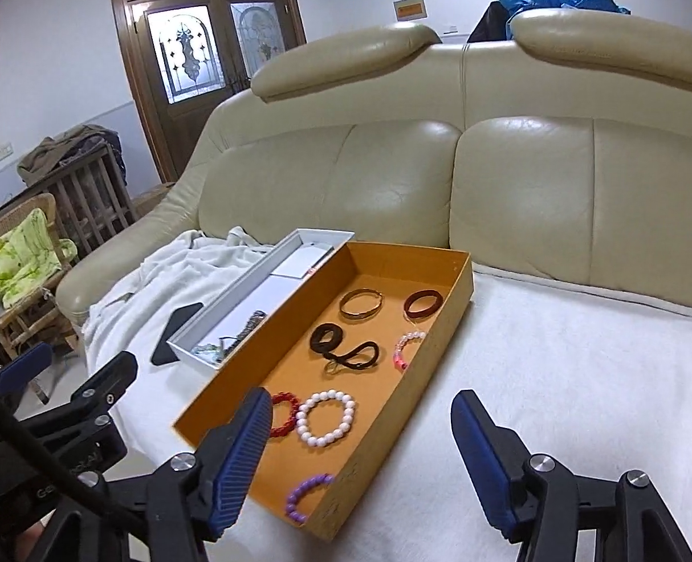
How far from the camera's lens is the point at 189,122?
269.1 cm

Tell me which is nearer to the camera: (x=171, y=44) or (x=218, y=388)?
(x=218, y=388)

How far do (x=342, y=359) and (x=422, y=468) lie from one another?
0.544ft

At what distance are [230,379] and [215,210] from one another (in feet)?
2.049

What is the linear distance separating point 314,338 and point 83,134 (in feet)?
7.266

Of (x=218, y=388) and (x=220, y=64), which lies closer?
(x=218, y=388)

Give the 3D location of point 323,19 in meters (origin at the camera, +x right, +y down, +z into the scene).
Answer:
(-0.320, -3.362, 3.578)

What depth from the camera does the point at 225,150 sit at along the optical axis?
3.125 ft

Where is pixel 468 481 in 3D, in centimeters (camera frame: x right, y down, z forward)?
(10.4, 17.1, 25.1)

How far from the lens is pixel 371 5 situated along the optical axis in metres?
3.286

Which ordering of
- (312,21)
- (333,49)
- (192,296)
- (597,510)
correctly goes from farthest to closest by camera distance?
(312,21)
(333,49)
(192,296)
(597,510)

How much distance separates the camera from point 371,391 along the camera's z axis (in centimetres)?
36.2

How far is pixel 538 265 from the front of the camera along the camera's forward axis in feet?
1.504

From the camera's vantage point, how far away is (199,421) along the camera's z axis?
0.347m

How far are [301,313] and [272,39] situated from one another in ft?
12.854

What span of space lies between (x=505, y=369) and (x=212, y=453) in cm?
32.8

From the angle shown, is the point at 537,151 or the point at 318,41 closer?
the point at 537,151

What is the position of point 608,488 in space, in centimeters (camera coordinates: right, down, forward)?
(7.4, 5.8, 6.5)

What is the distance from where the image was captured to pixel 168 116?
98.19 inches

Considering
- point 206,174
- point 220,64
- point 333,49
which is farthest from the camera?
point 220,64

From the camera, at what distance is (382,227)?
2.039 ft

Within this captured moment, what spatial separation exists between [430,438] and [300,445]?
0.131m

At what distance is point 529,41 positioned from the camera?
482mm
